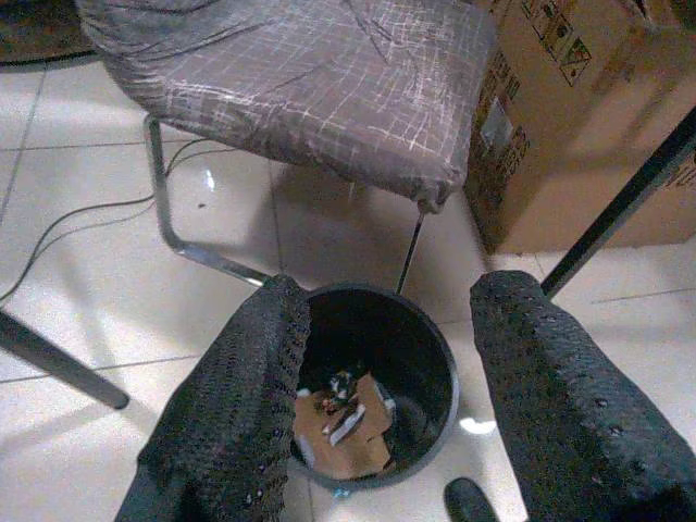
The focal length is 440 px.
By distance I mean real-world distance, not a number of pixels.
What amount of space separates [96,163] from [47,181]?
0.325 ft

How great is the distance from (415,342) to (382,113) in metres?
0.29

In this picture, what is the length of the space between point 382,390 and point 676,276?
70.1 cm

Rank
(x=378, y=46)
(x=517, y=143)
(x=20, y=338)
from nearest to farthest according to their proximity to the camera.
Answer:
(x=20, y=338), (x=378, y=46), (x=517, y=143)

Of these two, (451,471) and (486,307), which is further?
(451,471)

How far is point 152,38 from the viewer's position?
50.4 centimetres

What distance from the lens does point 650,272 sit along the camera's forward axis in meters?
0.94

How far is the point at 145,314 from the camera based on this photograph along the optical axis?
2.580 ft

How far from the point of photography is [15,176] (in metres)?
0.91

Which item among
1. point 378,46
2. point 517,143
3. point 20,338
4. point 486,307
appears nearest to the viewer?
point 486,307

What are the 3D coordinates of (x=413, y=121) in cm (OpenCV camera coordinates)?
(6.6, -15.4, 49.0)

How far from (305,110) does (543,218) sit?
1.728 feet

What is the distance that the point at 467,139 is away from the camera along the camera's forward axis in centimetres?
49.9

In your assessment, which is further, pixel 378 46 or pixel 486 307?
pixel 378 46

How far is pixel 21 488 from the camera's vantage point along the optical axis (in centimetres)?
63.1

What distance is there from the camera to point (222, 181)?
95.6cm

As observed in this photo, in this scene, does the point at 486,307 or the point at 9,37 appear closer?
the point at 486,307

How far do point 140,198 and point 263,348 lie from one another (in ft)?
3.12

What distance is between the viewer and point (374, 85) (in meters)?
0.52

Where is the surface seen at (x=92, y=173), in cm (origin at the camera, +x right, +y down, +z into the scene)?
(-55.2, -18.4, 93.1)

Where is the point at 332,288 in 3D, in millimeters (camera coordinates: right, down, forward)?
(-27, 36, 561)

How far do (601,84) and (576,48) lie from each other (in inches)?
3.20

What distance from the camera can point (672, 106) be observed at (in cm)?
60.2
